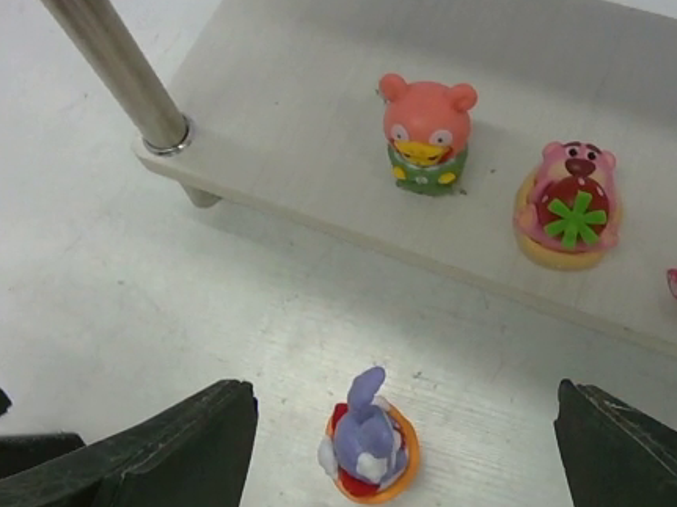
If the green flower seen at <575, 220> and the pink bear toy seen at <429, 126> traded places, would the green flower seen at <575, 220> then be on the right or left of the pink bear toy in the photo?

Left

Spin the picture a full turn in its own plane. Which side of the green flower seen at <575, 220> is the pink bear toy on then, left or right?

Left

